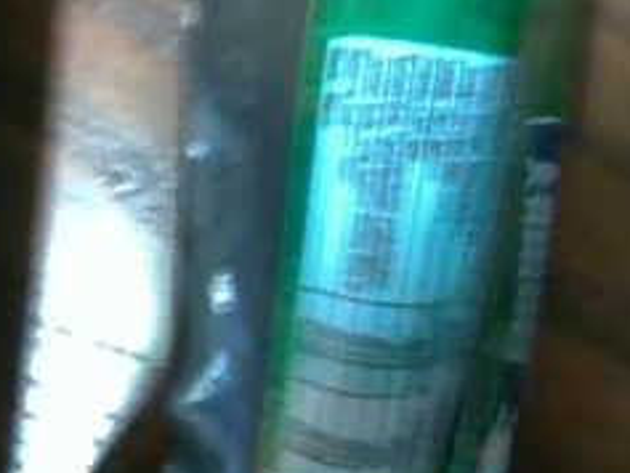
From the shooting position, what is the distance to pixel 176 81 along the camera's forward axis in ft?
0.297

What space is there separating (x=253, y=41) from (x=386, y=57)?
0.034 meters

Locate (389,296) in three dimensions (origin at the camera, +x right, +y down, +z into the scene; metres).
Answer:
(0.005, 0.004, 0.061)

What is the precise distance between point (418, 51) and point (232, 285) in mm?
41

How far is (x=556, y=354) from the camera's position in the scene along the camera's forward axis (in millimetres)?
91

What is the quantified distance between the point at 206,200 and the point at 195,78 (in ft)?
0.042

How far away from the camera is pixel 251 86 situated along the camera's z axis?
0.294ft

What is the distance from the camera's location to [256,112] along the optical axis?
3.53 inches

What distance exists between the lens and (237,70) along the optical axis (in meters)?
0.090

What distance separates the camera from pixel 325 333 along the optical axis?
6.1cm

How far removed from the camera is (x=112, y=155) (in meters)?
0.093

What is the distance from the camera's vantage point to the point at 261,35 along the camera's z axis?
89 millimetres

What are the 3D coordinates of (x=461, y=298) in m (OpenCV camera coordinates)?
(0.011, 0.005, 0.062)

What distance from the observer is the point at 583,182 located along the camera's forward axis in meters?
0.088

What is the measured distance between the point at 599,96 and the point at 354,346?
42 mm

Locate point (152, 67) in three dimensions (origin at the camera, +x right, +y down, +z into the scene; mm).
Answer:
(-17, -17, 91)
